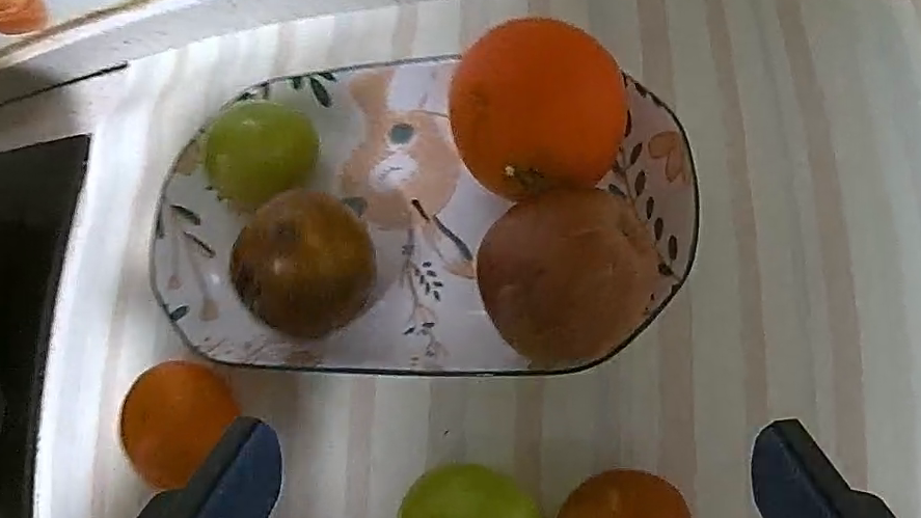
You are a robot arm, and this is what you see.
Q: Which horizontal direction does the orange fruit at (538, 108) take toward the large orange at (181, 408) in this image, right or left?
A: left
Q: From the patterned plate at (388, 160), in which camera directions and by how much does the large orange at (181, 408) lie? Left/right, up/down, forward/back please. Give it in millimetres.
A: left: 85 mm, then down: 116 mm, then back: 66 mm
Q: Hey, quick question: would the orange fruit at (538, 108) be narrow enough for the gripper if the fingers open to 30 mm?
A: nope
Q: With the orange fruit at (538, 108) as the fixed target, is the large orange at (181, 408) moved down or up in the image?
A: up
